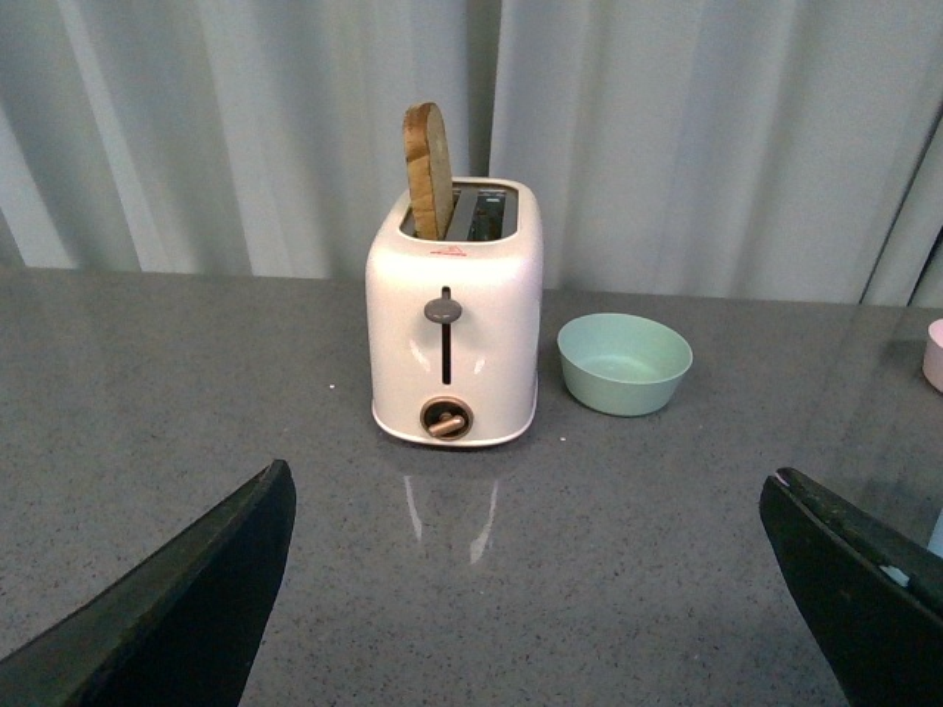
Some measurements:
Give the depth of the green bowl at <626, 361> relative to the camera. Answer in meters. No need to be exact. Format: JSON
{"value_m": 0.58}
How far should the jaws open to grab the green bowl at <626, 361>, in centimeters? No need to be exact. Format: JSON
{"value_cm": 11}
